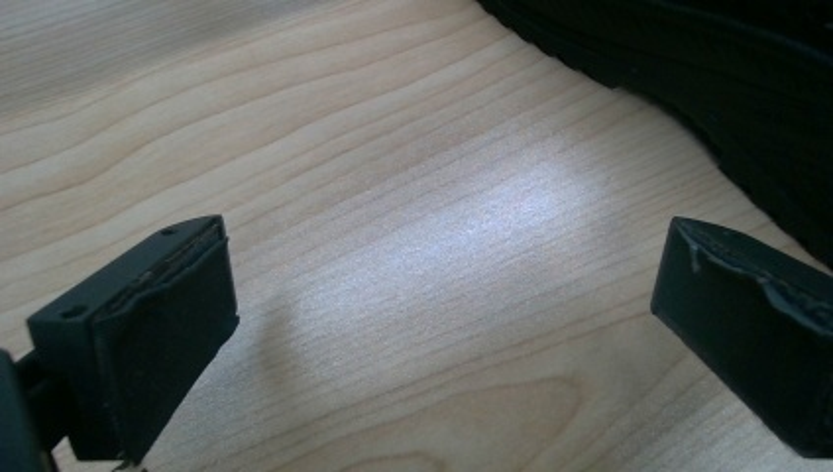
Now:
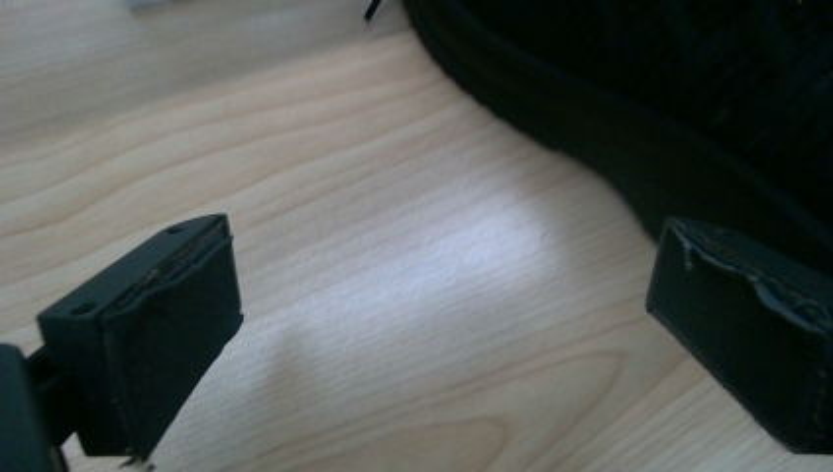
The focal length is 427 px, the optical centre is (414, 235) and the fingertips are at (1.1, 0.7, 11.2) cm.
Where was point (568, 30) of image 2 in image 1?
out of view
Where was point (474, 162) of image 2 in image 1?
[525, 102]
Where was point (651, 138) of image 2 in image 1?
[742, 56]
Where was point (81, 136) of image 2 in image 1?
[101, 93]
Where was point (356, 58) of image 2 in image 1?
out of view
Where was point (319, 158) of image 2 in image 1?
[354, 105]
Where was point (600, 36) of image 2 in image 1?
out of view
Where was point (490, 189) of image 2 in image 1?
[544, 132]
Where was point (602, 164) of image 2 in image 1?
[671, 97]
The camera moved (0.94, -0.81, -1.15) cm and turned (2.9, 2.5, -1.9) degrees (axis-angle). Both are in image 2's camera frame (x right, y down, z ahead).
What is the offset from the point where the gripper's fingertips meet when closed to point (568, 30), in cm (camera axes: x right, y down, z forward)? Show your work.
Same point in image 1: out of view, so can't triangulate
Depth by eye ≈ 12.4 cm
Right of the camera = (x − centre x) × depth ÷ focal length = (568 − 414) × 12.4 ÷ 427 = 4.5 cm
Down from the camera = (y − centre y) × depth ÷ focal length = (30 − 235) × 12.4 ÷ 427 = -6.0 cm
From the fingertips = (right, down, depth) − fingertips = (4.5, -6.0, 12.4) − (1.1, 0.7, 11.2) = (3.4, -6.7, 1.2) cm
Between the fingers? no
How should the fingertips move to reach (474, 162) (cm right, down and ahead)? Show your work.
Same point in image 1: (525, 102)
Lens distortion: small
With the camera's turn undone = (525, 102) rotated by (-2.9, -2.5, 1.9) degrees = (508, 130)
Disparity in x = 508 − 474 = 34 px
Pixels from centre = 508 − 414 = 94 px
Depth = (focal length × move right − pixels from centre × move ahead) ÷ disparity = (427 × 0.94 − 94 × (-1.15)) ÷ 34 = (401.38 − (-108.1)) ÷ 34 = 509.48 ÷ 34 = 15.0 cm
Right of the camera = (x − centre x) × depth ÷ focal length = (474 − 414) × 15.0 ÷ 427 = 2.1 cm
Down from the camera = (y − centre y) × depth ÷ focal length = (162 − 235) × 15.0 ÷ 427 = -2.6 cm
From the fingertips = (right, down, depth) − fingertips = (2.1, -2.6, 15.0) − (1.1, 0.7, 11.2) = (1.0, -3.3, 3.8) cm
Between the fingers? no
